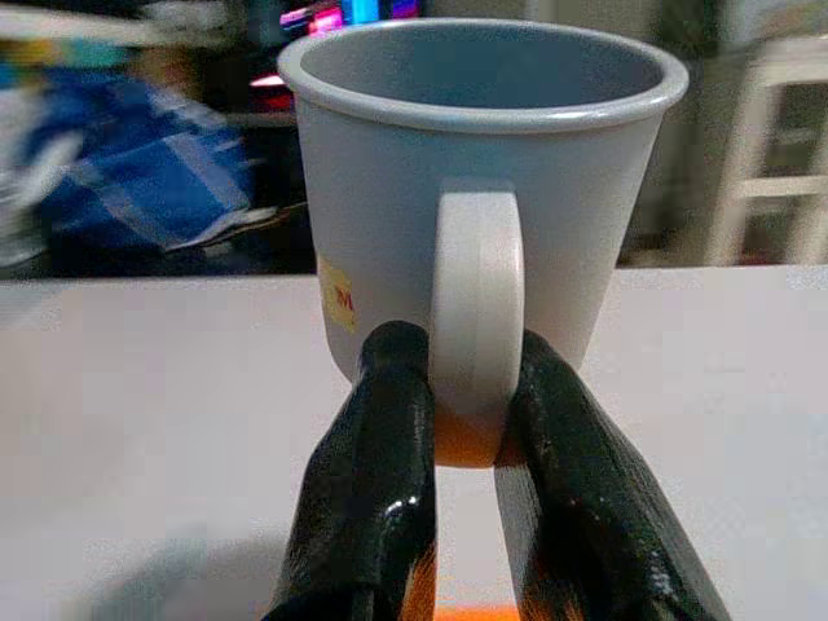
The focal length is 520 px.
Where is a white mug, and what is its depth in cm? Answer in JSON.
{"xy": [475, 149], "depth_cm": 8.3}
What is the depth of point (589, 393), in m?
0.07
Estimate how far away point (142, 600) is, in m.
0.23
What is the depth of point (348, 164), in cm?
9.8
